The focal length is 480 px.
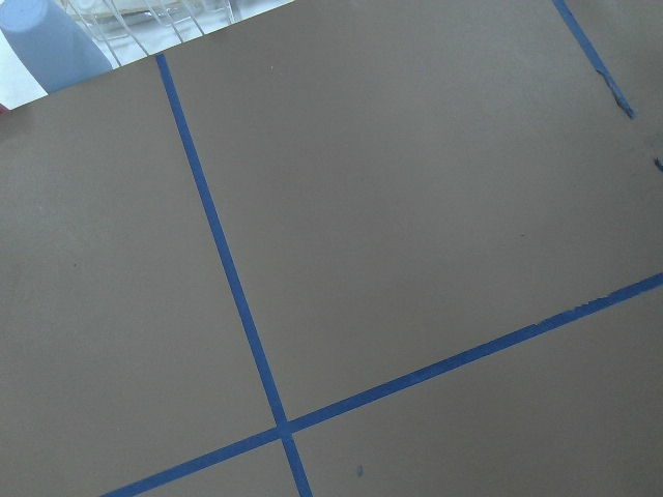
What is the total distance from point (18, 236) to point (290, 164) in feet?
0.909

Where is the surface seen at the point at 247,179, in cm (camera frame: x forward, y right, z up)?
(46.8, -8.3, 7.0)

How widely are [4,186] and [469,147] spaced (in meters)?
0.464

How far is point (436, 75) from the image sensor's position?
0.479m

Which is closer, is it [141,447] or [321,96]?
[141,447]

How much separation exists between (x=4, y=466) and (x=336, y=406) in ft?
0.978

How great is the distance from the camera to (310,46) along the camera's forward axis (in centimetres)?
49.8

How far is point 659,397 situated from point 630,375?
2.7 centimetres

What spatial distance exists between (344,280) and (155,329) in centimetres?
17.8

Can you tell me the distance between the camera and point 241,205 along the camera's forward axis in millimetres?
462

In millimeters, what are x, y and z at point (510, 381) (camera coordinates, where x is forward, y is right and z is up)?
(407, 150, -110)

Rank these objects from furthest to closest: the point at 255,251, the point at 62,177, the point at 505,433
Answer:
the point at 62,177 → the point at 255,251 → the point at 505,433

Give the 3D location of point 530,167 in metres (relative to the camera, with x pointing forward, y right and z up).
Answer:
(0.450, 0.186, 0.079)

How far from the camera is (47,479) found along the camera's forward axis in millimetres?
416

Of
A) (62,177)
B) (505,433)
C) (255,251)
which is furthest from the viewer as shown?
(62,177)

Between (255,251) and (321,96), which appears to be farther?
(321,96)

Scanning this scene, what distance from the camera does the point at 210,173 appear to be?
0.473 metres

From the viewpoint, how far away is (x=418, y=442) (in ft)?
1.317

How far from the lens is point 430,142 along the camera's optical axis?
18.23 inches

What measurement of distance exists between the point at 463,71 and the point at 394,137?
0.098 meters

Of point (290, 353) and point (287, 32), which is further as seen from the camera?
point (287, 32)

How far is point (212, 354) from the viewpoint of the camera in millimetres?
431

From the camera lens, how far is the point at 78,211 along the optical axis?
18.64 inches
